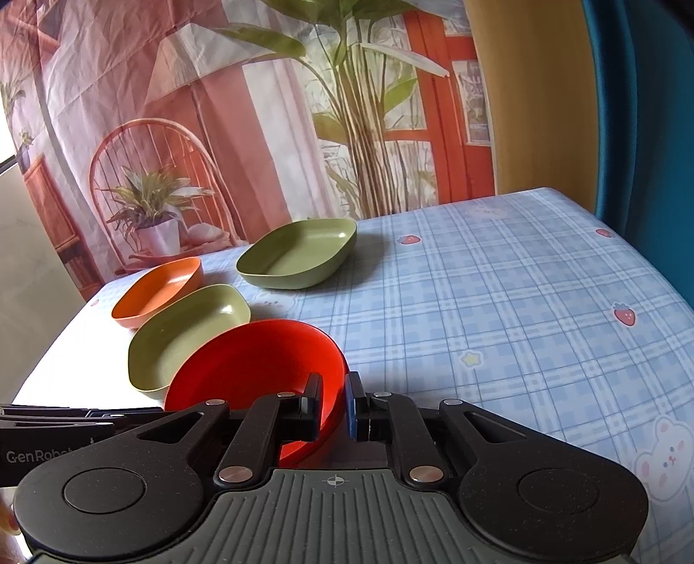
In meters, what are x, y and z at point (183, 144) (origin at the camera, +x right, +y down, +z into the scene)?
(-0.299, -0.319, 0.551)

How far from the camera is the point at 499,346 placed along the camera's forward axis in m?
0.23

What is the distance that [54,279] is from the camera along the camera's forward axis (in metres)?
0.89

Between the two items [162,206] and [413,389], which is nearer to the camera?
[413,389]

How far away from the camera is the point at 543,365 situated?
0.675ft

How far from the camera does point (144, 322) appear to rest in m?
0.35

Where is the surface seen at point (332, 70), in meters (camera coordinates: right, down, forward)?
(0.002, -0.386, 0.440)

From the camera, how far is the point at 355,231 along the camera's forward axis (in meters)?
0.40

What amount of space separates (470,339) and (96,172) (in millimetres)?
865

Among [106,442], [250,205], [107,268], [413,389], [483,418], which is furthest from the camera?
[107,268]

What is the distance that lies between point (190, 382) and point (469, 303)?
245 millimetres

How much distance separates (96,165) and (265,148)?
467 millimetres

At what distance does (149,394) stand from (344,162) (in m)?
0.48

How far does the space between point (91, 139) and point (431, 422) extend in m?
0.88

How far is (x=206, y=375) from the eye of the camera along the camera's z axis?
20.3 centimetres

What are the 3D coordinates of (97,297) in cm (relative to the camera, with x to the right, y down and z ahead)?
(-52.0, -1.1, 58.5)

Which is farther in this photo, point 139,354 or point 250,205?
point 250,205

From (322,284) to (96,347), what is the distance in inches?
14.62

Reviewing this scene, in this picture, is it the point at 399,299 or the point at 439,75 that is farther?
the point at 439,75

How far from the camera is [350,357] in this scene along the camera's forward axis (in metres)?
0.27

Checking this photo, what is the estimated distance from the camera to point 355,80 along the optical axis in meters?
0.44

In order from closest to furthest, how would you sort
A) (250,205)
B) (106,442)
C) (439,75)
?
(106,442)
(439,75)
(250,205)

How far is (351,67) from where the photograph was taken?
1.410 feet
